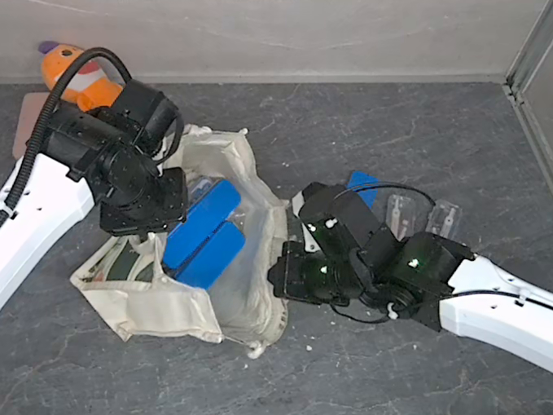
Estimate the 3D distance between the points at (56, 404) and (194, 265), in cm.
27.2
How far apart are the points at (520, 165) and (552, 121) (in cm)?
15.8
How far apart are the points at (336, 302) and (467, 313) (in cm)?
21.7
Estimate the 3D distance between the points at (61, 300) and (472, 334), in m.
0.62
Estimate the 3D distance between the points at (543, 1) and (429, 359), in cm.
70.2
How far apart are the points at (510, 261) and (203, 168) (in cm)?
52.9
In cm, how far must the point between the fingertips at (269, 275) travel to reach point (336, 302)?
10.7
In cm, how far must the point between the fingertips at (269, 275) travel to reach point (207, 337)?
12.6
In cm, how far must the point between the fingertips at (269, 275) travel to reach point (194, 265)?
14.5
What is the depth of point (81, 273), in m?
0.89
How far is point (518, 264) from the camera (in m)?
0.98
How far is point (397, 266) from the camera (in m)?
0.57
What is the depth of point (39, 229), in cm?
48.1
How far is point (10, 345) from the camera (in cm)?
89.1
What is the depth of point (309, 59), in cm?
123.9
